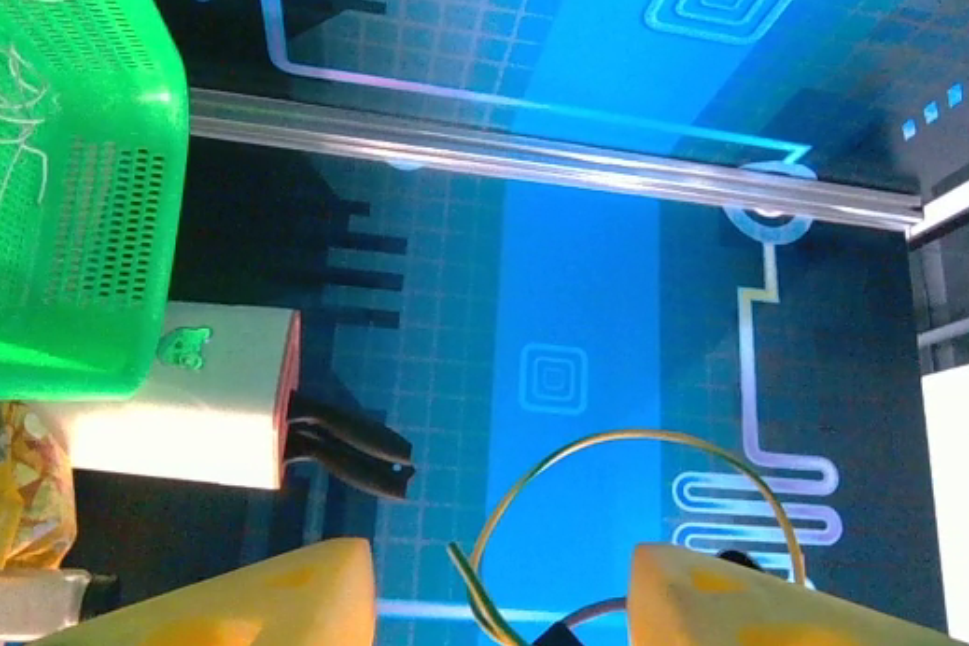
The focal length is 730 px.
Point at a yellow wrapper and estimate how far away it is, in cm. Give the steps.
Location: (23, 527)
Endpoints: (8, 566), (50, 434)
Apparent span = sqrt((50 - 8)**2 + (566 - 434)**2) = 139 px
Real span ~ 9.4 cm
Depth = focal length * real span / apparent span = 730 * 9.4 / 139 = 49.4 cm
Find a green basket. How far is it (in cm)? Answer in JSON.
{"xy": [34, 299], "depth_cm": 54.6}
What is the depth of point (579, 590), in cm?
74.4
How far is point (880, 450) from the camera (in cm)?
84.0
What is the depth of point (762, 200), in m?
0.890
